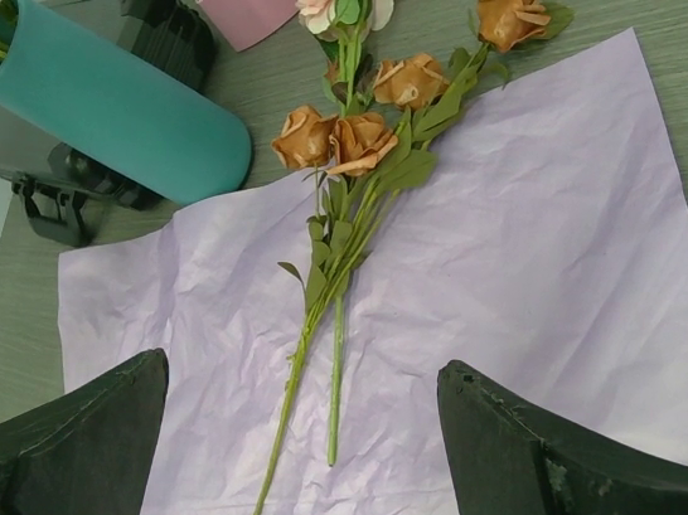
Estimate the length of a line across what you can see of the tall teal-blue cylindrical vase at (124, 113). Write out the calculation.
True size ≈ 20.3 cm
Opposite edges: (9, 49), (242, 178)
Apparent size = √((242 - 9)² + (178 - 49)²) = 266 px
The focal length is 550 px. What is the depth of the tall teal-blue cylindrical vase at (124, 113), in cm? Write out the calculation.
Depth = focal length × true size / apparent size = 550 × 20.3 / 266 = 42.0 cm
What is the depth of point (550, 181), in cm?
34.4
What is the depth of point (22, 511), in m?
0.07
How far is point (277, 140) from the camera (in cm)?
39.3
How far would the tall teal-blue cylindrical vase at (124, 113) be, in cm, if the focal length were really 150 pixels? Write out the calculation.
Depth = focal length × true size / apparent size = 150 × 20.3 / 266 = 11.4 cm
